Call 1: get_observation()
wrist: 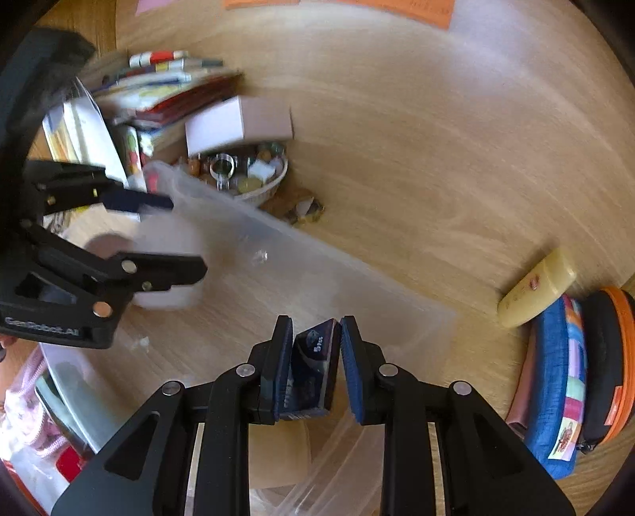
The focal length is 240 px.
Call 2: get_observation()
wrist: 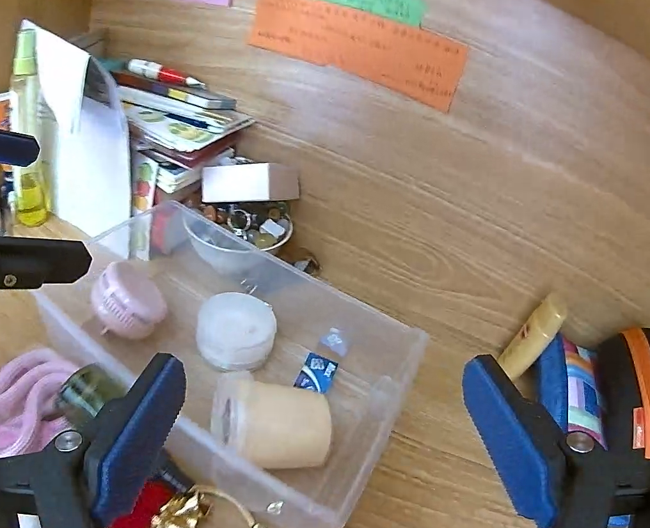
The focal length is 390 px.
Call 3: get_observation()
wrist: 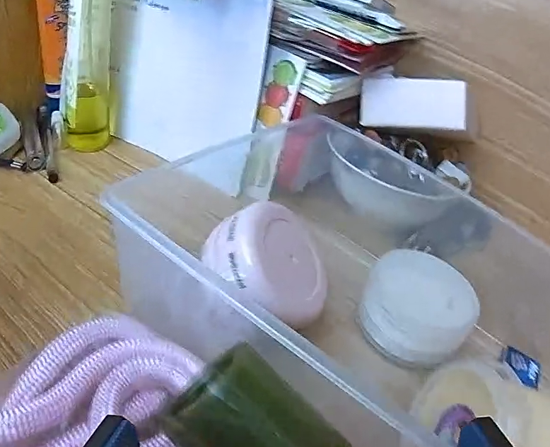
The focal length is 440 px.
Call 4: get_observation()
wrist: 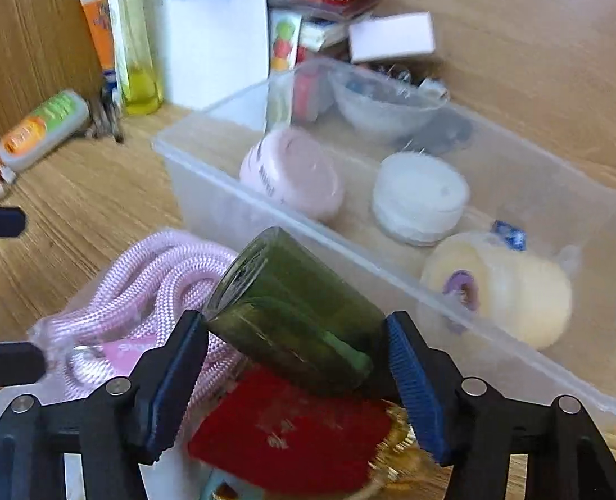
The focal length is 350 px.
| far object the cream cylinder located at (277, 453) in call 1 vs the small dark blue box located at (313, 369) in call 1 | cream cylinder |
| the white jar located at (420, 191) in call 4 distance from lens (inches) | 8.4 |
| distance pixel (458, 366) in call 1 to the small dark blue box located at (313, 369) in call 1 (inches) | 5.9 |
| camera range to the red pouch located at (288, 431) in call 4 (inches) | 4.6 |
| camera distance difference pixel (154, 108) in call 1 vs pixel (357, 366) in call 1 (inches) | 2.0 |
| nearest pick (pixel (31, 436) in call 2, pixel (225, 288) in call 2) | pixel (31, 436) in call 2 |
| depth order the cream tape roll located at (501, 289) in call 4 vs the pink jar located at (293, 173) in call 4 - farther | pink jar |
